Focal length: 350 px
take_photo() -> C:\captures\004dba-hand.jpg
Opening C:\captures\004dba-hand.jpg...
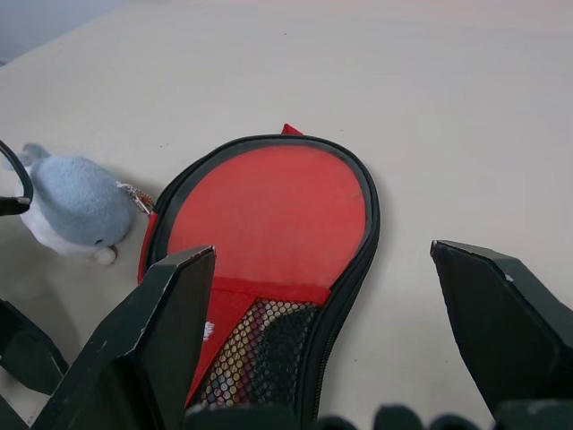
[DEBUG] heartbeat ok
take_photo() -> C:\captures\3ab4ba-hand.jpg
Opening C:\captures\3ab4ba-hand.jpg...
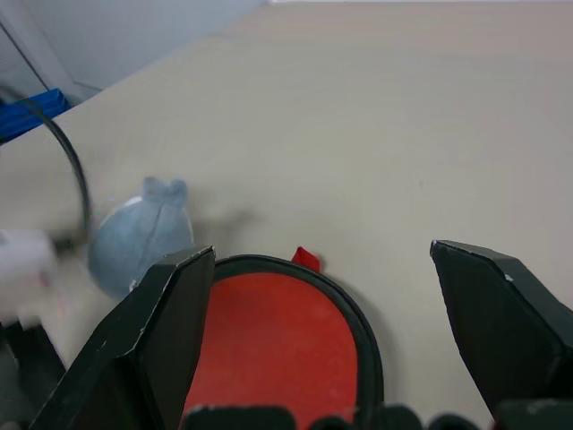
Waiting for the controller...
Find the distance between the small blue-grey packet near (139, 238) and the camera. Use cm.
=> 27.7
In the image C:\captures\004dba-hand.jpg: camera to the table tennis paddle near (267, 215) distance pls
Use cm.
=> 25.4
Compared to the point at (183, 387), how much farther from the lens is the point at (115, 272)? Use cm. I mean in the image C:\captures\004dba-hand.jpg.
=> 18.2
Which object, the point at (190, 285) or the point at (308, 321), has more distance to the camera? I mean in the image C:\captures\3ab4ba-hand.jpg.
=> point at (308, 321)
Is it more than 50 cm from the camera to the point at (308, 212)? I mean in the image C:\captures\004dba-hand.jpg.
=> Nope.
